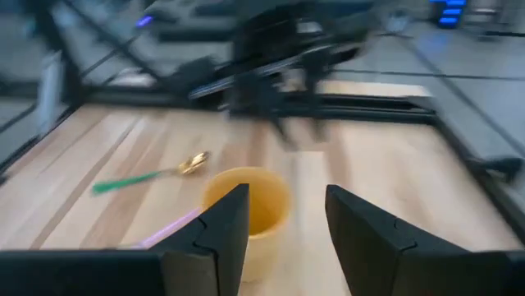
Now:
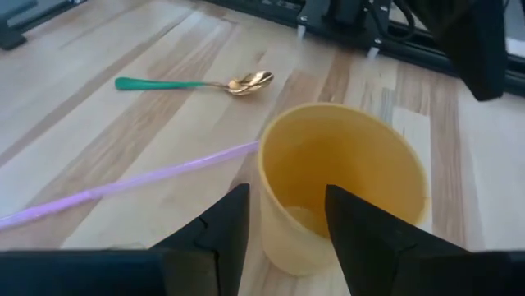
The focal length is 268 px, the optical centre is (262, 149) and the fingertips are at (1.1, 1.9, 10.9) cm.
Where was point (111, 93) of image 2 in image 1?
[92, 196]
